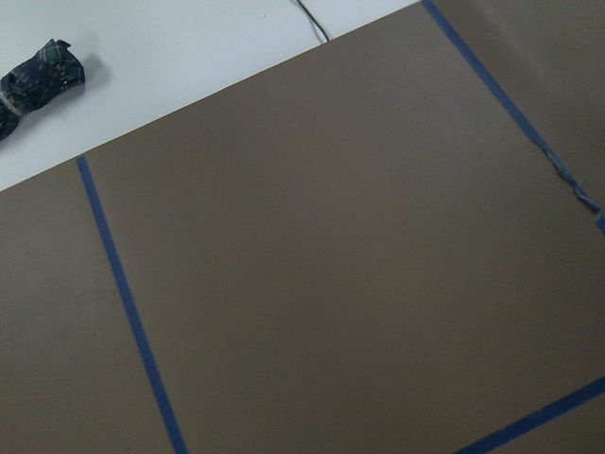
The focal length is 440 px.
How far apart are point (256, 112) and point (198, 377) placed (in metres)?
0.26

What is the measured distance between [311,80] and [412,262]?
0.21 metres

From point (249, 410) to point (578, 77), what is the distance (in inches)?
16.91

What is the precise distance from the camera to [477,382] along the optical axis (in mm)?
345

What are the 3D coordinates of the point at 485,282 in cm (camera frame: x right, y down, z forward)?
(15.3, 4.4, 36.8)

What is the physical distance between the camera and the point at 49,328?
0.40 m

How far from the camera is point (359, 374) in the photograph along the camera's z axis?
1.169 ft

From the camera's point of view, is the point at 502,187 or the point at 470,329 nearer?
the point at 470,329

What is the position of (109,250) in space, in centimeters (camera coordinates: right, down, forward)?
(-18.2, 1.9, 41.3)

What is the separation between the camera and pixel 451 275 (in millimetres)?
373

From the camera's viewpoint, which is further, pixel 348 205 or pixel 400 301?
pixel 348 205

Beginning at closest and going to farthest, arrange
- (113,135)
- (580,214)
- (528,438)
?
(528,438) → (580,214) → (113,135)

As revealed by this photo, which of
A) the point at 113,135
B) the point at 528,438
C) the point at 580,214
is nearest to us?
the point at 528,438

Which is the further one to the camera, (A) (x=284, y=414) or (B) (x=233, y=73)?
(B) (x=233, y=73)

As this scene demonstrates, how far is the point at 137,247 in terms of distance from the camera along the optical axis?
41.1 cm

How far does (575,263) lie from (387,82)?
0.24 meters

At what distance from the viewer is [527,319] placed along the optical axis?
14.01 inches

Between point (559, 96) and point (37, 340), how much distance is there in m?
0.53

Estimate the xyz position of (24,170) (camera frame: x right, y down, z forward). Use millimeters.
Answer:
(-328, -69, 516)

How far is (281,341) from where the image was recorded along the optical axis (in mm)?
371

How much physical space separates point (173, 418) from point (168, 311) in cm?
8.8

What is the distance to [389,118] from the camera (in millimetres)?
426

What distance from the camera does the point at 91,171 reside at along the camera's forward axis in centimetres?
44.2
